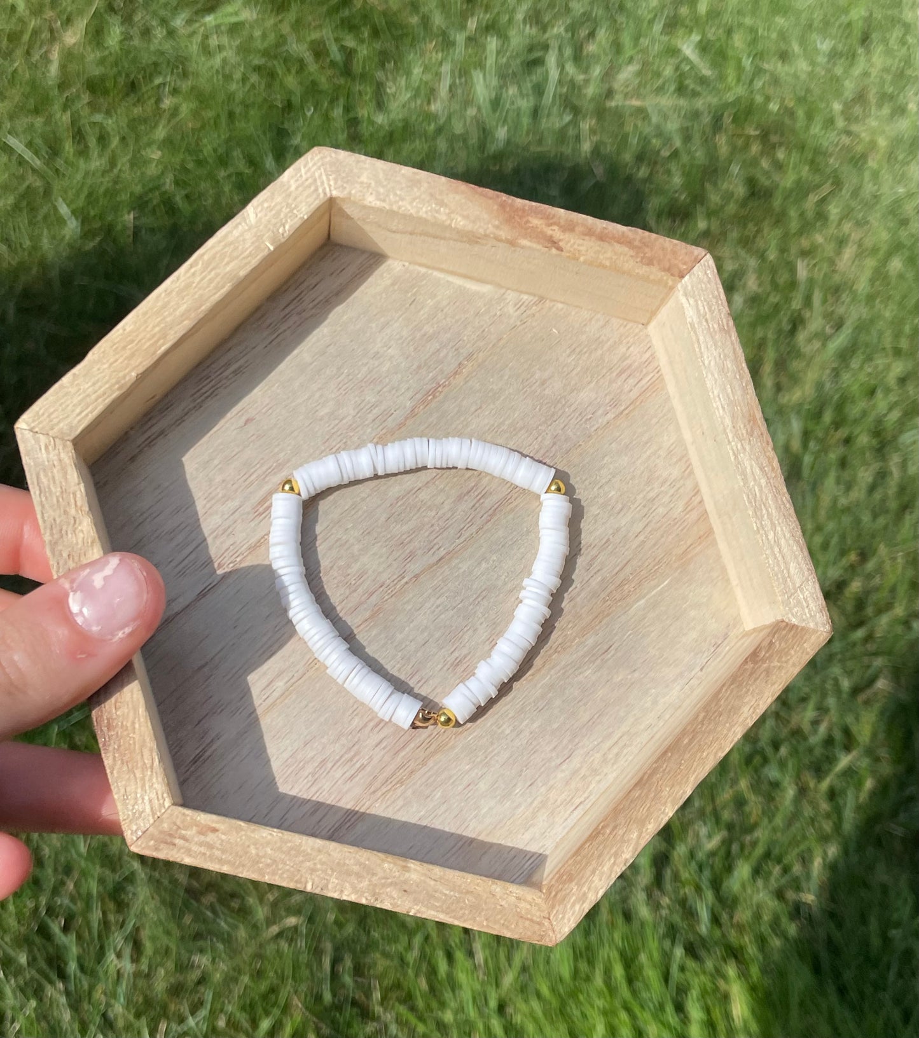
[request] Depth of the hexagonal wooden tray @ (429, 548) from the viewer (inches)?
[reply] Roughly 12.0 in.
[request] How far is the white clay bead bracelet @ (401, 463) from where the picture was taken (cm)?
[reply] Roughly 30.3 cm.
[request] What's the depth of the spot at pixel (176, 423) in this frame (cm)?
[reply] Roughly 30.3 cm.
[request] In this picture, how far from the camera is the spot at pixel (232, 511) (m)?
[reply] Roughly 0.303 m.
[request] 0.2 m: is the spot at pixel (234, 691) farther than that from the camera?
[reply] Yes.
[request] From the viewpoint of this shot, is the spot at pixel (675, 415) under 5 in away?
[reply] No.
